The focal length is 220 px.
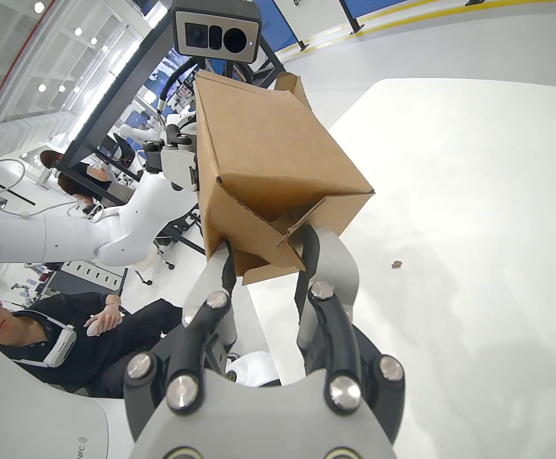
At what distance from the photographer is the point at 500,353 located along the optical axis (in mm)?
201

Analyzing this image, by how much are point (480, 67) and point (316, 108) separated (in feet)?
3.568

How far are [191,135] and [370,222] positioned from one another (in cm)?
30.6

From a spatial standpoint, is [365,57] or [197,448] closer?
[197,448]

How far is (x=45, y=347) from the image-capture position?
2.461 feet

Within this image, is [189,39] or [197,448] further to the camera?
[189,39]

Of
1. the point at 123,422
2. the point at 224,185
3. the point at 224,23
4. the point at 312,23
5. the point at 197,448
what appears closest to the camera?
the point at 197,448

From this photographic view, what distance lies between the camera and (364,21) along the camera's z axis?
6.227 ft

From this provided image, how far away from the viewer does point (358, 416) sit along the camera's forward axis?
0.054 meters

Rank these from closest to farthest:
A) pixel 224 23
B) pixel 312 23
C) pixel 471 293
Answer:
pixel 224 23
pixel 471 293
pixel 312 23

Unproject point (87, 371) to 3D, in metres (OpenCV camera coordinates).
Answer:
(-0.754, 0.563, 0.803)

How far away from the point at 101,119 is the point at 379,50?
1984 millimetres

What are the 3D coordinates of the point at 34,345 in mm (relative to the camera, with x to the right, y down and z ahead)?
(-919, 439, 734)

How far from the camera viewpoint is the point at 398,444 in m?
0.211

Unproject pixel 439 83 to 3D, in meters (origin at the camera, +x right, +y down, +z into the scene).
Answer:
(0.327, -0.296, 0.423)

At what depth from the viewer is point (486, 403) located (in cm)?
18.8

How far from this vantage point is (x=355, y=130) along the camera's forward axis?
20.18 inches

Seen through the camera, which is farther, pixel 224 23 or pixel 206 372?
pixel 224 23

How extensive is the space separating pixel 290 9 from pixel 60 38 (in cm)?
480.1

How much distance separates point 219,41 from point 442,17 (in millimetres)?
2152

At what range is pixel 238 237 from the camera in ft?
0.380

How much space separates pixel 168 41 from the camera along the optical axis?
2.205 ft

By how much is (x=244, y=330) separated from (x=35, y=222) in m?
0.983
